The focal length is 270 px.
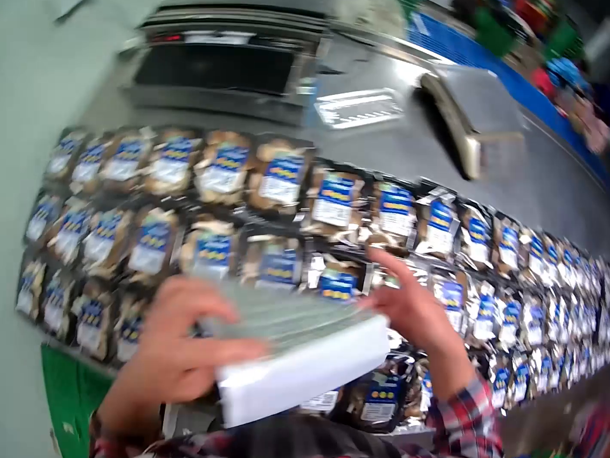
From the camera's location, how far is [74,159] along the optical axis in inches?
17.47

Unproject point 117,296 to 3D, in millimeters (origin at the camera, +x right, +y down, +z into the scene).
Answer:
(-354, 129, 399)

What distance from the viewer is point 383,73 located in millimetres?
702

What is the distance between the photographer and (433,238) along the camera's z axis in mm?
504

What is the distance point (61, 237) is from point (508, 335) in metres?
1.080

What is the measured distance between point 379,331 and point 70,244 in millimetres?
612

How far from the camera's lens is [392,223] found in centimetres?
49.7

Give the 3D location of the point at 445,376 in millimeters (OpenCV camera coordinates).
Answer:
(182, 185, 264)

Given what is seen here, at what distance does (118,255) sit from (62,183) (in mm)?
273

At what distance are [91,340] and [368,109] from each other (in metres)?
0.819

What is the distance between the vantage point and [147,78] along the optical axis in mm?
534

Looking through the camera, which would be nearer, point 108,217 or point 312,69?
point 108,217

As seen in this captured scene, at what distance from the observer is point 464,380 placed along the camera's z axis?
0.832ft

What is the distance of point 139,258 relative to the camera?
16.51 inches

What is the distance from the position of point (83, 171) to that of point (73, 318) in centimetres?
33.0

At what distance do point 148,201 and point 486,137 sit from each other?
82.9 cm

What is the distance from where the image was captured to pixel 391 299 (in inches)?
11.54

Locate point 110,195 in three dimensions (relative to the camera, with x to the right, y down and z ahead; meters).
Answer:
(-0.405, -0.073, 0.443)

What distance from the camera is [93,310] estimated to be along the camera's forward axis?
383 millimetres
